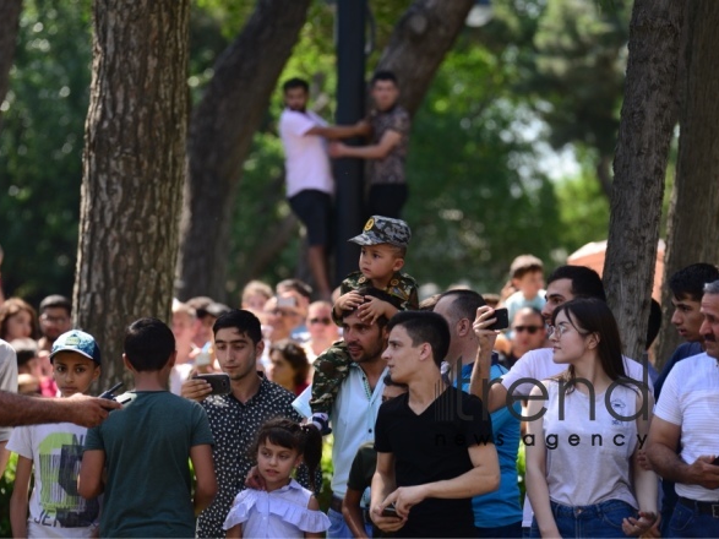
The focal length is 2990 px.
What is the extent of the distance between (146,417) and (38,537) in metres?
1.31

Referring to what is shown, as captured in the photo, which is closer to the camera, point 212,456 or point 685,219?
point 212,456

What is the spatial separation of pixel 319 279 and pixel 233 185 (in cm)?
433

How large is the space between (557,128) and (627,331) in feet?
195

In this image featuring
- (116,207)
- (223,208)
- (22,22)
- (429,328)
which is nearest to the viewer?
(429,328)

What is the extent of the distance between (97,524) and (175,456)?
0.98m

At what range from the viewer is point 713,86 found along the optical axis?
2139cm

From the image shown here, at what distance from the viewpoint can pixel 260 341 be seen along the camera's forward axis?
16034 mm

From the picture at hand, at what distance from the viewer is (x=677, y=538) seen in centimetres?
1408

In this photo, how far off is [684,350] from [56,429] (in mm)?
3522

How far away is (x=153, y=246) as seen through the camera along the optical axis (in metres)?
20.1

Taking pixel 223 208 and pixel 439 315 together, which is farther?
pixel 223 208

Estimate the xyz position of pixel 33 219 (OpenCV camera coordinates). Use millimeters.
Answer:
(-7795, -1187, 71662)

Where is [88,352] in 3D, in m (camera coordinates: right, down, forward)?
(-1.38, 0.42, 15.30)

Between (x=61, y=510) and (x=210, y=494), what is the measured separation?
3.41ft

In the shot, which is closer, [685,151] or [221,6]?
[685,151]

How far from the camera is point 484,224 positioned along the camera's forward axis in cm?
7955

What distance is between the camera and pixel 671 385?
46.4ft

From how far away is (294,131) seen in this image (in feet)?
89.9

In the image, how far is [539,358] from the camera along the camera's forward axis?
49.4 ft

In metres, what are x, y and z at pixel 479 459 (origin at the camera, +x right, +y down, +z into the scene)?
(0.53, 0.84, 13.15)

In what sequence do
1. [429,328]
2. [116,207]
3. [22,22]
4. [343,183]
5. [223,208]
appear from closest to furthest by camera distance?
[429,328] → [116,207] → [343,183] → [223,208] → [22,22]

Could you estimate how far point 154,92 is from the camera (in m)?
20.0
